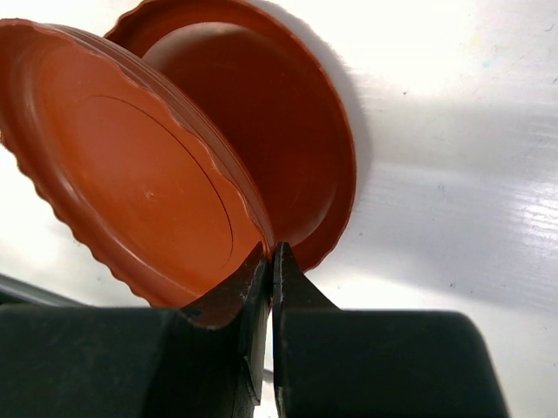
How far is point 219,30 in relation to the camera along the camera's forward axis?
16.9cm

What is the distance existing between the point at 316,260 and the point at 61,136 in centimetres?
15.5

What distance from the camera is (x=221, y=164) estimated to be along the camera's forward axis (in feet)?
0.390

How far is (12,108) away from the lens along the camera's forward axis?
6.56 inches

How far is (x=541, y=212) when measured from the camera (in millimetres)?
164

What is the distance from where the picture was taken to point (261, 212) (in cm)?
13.2

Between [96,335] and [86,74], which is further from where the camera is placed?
[86,74]

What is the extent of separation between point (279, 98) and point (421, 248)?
11.5cm

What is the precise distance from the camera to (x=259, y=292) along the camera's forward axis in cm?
9.2

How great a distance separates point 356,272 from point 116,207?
0.495ft

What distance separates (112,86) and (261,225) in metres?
0.084

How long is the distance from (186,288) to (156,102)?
5.02 inches

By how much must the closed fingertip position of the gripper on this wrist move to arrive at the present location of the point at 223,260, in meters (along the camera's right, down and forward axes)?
(-0.027, 0.009, 0.030)

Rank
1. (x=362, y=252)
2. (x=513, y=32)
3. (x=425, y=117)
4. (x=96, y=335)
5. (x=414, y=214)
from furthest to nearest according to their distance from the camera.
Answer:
(x=362, y=252), (x=414, y=214), (x=425, y=117), (x=513, y=32), (x=96, y=335)

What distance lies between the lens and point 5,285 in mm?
389

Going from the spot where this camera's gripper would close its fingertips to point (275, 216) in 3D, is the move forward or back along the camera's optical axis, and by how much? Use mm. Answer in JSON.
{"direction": "forward", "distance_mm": 54}

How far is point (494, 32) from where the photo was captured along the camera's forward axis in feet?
0.456

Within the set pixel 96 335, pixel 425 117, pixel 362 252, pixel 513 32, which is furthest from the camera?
pixel 362 252

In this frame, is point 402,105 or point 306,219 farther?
point 306,219

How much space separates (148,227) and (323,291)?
0.396 ft

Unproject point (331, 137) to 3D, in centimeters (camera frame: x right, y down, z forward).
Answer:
(2.3, -3.5, 17.4)

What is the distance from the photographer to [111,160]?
0.583 ft

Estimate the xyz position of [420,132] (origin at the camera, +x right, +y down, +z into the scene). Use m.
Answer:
(0.066, -0.036, 0.167)

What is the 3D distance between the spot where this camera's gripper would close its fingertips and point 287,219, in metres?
0.055

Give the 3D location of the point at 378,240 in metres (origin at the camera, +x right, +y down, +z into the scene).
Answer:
(0.054, 0.020, 0.202)

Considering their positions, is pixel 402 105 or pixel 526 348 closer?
pixel 402 105

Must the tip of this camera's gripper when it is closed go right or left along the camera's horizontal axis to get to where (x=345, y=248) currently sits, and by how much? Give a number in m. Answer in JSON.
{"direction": "right", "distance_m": 0.042}
